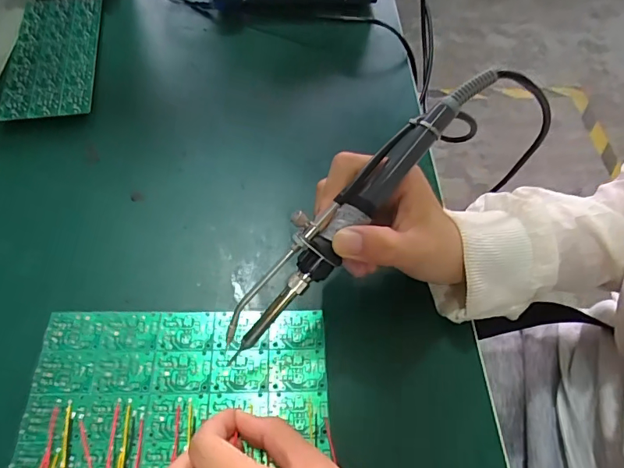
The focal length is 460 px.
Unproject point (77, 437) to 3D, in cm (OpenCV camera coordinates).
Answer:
(-13.2, 11.5, 25.2)

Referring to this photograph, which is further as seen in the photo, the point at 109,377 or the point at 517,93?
the point at 517,93

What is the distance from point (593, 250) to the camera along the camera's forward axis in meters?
0.319

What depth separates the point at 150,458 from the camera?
248 mm

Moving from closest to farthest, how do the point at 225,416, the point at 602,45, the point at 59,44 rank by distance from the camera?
1. the point at 225,416
2. the point at 59,44
3. the point at 602,45

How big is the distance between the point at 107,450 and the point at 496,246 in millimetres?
261

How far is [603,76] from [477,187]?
0.669 m

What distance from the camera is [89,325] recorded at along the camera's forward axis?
28.3 cm

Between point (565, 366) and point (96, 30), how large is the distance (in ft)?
1.753

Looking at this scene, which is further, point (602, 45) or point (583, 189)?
point (602, 45)

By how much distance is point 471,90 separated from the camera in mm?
249

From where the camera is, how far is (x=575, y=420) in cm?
38.0

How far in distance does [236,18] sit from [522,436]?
479 mm

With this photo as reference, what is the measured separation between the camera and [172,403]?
0.263 meters

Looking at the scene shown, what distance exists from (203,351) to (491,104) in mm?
1407

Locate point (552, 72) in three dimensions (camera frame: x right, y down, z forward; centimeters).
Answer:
(83.2, -55.9, 163.9)

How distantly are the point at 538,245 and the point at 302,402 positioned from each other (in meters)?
0.179

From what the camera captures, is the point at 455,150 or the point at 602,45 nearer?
the point at 455,150

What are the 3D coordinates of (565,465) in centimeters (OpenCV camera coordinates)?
(19.8, 18.2, 37.1)

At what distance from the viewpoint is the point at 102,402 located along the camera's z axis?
26.1cm

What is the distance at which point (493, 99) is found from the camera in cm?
146.2

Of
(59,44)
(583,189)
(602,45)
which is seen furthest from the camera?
(602,45)

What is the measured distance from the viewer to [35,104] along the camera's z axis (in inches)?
15.16
